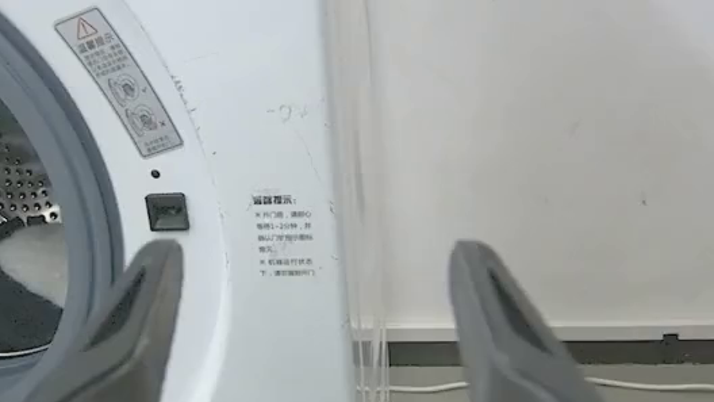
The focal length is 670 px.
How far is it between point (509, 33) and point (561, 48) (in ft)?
0.213

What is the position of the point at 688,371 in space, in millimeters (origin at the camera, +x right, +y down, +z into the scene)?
(453, 234, 935)

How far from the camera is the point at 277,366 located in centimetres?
36.6

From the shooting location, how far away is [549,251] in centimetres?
91.5

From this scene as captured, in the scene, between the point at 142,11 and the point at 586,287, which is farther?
the point at 586,287

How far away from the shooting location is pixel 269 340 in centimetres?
36.1

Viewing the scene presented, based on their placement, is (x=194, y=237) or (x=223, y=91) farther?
(x=194, y=237)

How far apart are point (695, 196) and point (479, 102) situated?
30.1cm

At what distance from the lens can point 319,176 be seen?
0.325 m

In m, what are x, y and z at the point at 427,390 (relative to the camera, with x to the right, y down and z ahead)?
(0.100, 0.272, 0.955)

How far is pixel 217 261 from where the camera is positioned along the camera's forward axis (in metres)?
0.363

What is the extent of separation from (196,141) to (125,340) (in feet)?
0.876

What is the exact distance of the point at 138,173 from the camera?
1.156 ft

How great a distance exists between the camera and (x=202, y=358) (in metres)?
0.386

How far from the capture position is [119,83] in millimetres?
334

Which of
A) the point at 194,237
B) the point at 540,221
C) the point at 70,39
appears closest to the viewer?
the point at 70,39

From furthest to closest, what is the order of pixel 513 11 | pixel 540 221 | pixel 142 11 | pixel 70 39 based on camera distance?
pixel 540 221 → pixel 513 11 → pixel 70 39 → pixel 142 11

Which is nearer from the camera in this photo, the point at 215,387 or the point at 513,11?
the point at 215,387

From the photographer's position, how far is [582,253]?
91.2 cm

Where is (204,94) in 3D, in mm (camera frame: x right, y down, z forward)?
(-73, -52, 314)

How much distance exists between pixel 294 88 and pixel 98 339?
0.774ft

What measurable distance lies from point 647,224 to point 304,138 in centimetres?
70.0

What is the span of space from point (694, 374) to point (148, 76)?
0.876 metres
